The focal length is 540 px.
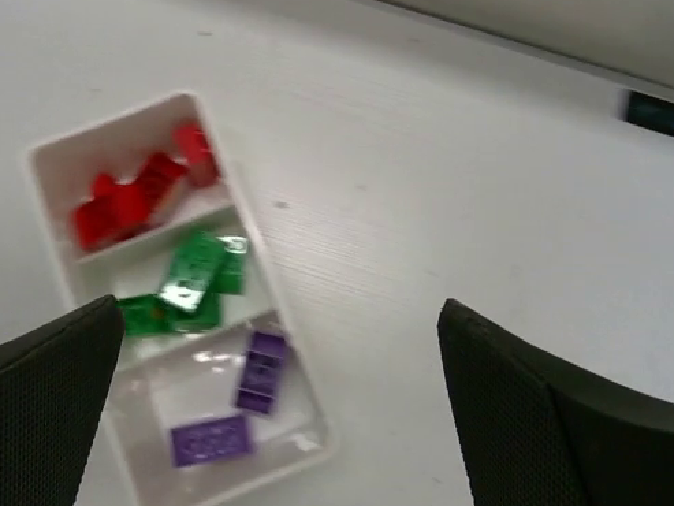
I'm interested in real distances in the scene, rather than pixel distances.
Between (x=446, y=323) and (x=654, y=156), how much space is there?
0.463m

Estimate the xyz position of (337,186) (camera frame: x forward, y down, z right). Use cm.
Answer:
(48.6, -6.0, -0.1)

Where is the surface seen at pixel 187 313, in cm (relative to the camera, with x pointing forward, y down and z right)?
(42.1, 4.9, -11.9)

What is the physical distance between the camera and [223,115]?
491 mm

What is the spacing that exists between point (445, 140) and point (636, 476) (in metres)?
0.459

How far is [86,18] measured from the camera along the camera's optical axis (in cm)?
49.9

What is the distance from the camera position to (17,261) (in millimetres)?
455

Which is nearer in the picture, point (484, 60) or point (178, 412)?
point (178, 412)

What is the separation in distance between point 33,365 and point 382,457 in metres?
0.391

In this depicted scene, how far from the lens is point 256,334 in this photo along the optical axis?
0.421 meters

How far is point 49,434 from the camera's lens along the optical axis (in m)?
0.105

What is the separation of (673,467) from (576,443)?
2.0 cm

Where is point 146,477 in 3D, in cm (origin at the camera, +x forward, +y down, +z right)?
(36.7, 15.8, -13.4)

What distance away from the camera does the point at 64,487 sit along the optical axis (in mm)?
113

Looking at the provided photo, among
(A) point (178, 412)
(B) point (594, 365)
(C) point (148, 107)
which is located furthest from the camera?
(B) point (594, 365)

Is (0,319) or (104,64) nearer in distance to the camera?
(0,319)

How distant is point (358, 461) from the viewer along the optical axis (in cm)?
44.6

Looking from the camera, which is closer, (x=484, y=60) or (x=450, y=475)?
(x=450, y=475)

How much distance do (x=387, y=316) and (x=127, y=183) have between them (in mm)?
242

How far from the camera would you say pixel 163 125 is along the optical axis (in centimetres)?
41.0

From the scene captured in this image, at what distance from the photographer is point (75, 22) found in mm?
498

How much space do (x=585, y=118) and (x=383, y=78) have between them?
0.632ft

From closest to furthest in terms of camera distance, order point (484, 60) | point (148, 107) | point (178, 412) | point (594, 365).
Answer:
1. point (148, 107)
2. point (178, 412)
3. point (594, 365)
4. point (484, 60)
